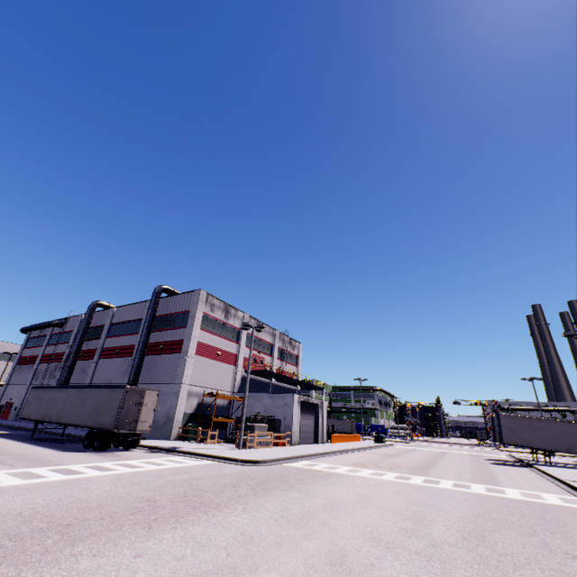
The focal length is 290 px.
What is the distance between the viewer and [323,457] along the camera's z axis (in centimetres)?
2308

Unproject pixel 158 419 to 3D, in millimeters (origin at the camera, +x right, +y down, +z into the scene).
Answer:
(-12496, 12582, 27672)

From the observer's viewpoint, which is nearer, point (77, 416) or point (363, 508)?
point (363, 508)

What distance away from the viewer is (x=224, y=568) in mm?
5102

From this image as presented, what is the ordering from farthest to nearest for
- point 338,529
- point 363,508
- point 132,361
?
point 132,361 > point 363,508 > point 338,529

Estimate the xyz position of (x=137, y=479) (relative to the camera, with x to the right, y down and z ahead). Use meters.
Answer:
(-5.99, 7.56, 11.44)

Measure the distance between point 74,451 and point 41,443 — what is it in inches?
209

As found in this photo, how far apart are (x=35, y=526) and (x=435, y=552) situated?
8.84 meters

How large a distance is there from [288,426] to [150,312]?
1934 centimetres

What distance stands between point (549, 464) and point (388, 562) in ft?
107

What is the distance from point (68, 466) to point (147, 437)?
15855mm

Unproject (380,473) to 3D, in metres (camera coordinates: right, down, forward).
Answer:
(5.33, 10.79, 16.80)

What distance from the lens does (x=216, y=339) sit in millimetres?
33188

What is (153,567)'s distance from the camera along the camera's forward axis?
4980 mm

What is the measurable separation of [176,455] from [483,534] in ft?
56.2

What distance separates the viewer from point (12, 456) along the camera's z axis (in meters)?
14.5

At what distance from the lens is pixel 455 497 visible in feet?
39.3

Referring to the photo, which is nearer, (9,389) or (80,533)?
(80,533)

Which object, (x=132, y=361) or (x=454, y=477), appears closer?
(x=454, y=477)

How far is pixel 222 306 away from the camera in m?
34.9

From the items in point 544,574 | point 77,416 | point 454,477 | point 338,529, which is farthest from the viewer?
point 77,416

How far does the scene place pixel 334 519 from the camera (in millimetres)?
8117

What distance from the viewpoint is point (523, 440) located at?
2744 cm
